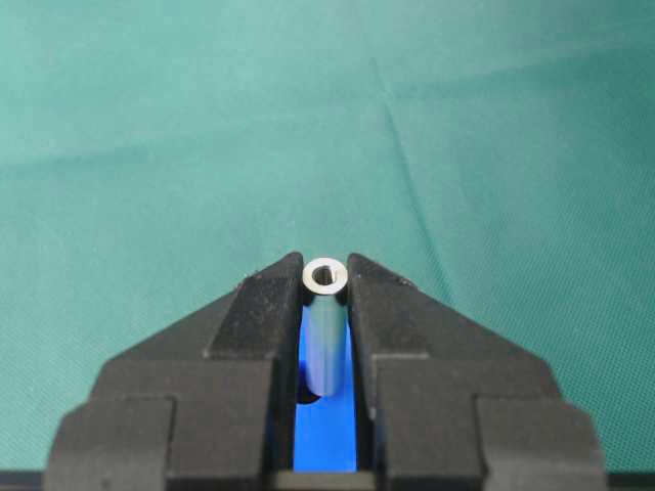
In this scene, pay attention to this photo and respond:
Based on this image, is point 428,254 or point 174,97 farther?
point 174,97

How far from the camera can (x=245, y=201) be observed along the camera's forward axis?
0.280 m

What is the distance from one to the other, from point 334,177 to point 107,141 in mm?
103

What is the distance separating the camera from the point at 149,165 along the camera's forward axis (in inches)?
11.43

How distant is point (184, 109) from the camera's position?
30.5 cm

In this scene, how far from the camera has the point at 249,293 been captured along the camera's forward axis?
123 millimetres

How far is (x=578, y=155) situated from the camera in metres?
0.287

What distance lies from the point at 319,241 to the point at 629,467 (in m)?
0.138

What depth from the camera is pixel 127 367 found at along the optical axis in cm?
9.1

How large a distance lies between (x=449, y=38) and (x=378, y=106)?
0.185 ft

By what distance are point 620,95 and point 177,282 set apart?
0.214 meters

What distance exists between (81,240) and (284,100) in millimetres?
109

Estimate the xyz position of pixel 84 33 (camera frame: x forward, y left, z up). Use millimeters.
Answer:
(331, 119, 111)

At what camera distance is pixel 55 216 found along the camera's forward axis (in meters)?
0.279

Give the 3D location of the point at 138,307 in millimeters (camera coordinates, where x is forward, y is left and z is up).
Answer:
(258, 72, -20)

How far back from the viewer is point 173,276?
0.866 ft

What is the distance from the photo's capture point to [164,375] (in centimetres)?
9.0

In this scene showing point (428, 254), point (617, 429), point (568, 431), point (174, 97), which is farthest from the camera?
point (174, 97)

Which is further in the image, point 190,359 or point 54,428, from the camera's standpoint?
point 54,428

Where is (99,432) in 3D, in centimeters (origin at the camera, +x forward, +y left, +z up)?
(7.9, 2.7, -2.1)

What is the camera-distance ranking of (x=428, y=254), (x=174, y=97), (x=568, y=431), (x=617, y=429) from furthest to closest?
(x=174, y=97) → (x=428, y=254) → (x=617, y=429) → (x=568, y=431)

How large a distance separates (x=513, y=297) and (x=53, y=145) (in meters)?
0.208

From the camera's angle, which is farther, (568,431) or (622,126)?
(622,126)
